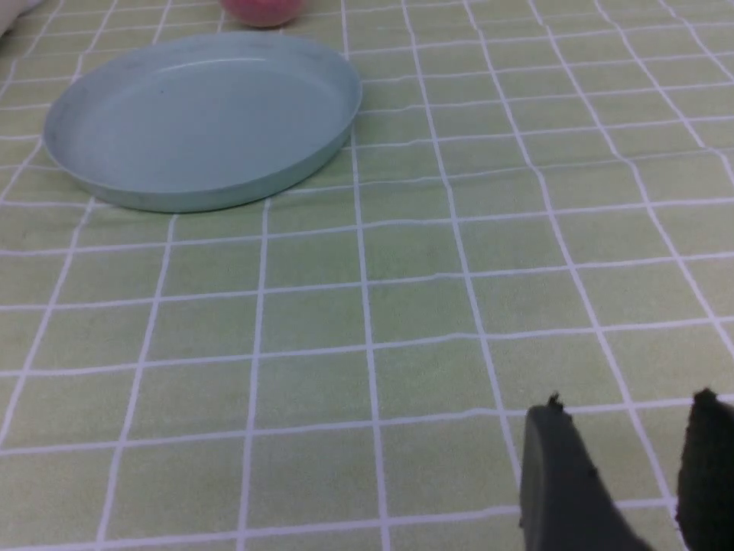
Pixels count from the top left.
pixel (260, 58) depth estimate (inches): 19
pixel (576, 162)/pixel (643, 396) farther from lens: pixel (576, 162)
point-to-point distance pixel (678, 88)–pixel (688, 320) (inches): 8
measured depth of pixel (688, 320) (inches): 12
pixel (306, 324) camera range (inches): 12
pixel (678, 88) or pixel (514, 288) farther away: pixel (678, 88)
